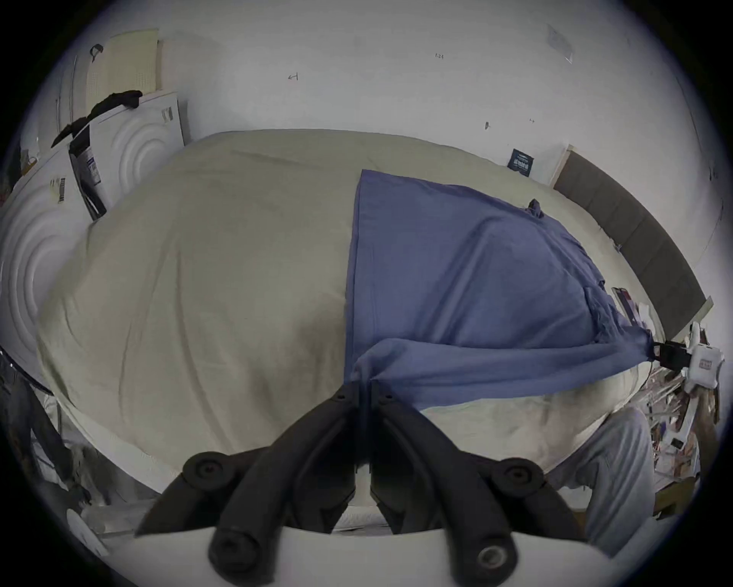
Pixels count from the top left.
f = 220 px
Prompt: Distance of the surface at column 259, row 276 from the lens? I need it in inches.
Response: Its depth is about 8.5 inches.

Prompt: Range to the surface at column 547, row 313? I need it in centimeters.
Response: I'd say 21.8 centimeters.

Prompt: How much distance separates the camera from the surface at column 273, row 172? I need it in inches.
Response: 14.9 inches or so.

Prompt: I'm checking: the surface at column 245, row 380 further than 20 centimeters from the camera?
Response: No

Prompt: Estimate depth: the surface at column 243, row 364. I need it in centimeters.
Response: The depth is 16.1 centimeters.

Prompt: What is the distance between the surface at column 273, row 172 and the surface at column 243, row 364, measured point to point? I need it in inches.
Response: About 15.4 inches.

